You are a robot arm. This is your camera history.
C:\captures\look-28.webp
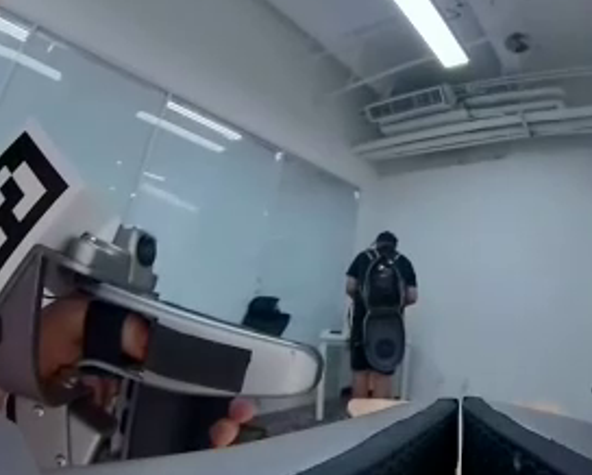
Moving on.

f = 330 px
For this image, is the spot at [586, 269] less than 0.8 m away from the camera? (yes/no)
no
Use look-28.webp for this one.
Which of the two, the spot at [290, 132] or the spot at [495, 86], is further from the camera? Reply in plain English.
The spot at [290, 132] is farther.
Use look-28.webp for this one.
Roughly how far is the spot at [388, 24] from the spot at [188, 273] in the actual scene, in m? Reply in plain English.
2.54 m
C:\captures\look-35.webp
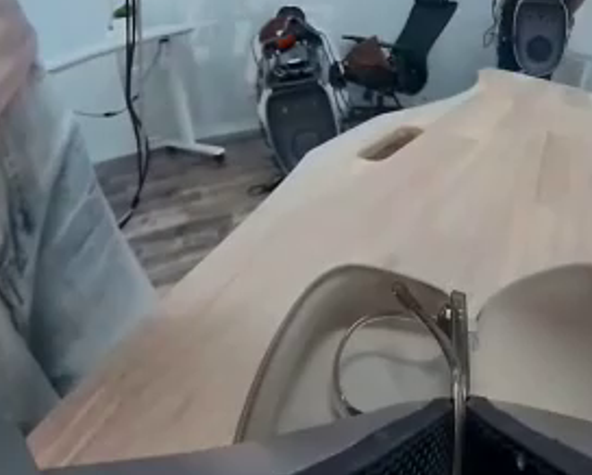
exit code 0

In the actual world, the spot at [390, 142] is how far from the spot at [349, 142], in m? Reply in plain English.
They're about 0.05 m apart.
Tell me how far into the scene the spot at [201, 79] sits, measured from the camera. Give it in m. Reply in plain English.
It's about 2.26 m away.
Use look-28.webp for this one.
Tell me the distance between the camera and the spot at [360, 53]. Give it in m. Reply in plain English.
2.93 m.
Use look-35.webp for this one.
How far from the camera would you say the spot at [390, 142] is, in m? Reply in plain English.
Close to 0.36 m.
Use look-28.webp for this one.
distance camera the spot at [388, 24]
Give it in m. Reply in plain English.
It's about 2.48 m away.
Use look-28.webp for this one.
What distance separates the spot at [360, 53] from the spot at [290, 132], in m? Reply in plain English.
My estimate is 0.99 m.
